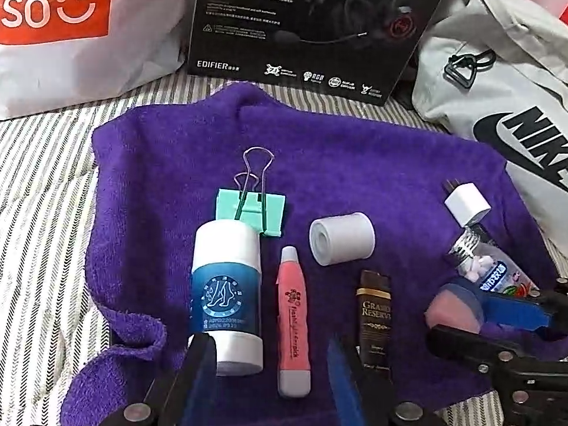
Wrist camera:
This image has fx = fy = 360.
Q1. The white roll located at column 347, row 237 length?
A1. 4.0 cm

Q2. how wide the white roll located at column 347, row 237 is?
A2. 2.8 cm

